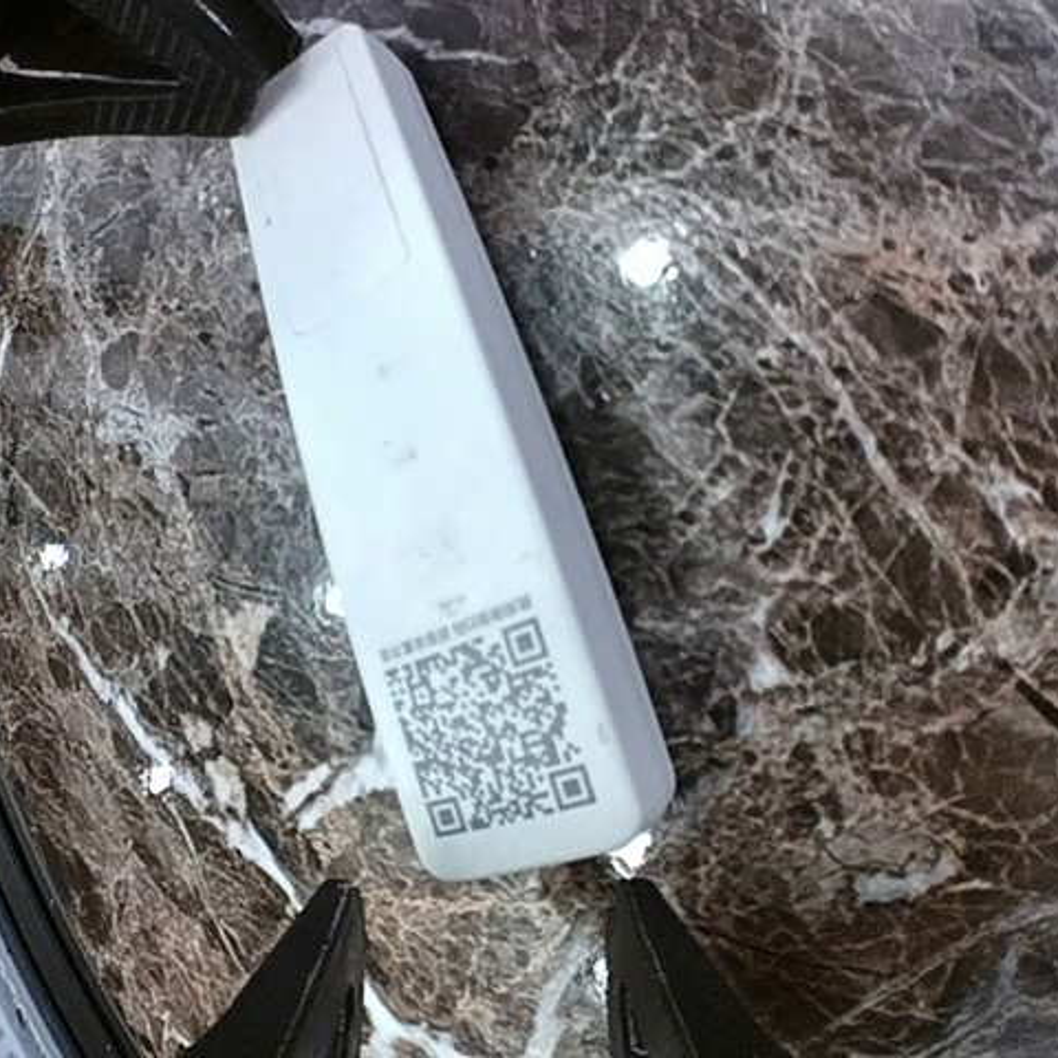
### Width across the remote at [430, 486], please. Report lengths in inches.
~1.5in

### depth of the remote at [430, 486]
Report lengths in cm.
~10.3cm

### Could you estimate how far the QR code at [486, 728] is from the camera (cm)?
~9.7cm

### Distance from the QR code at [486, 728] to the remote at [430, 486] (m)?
~0.034m

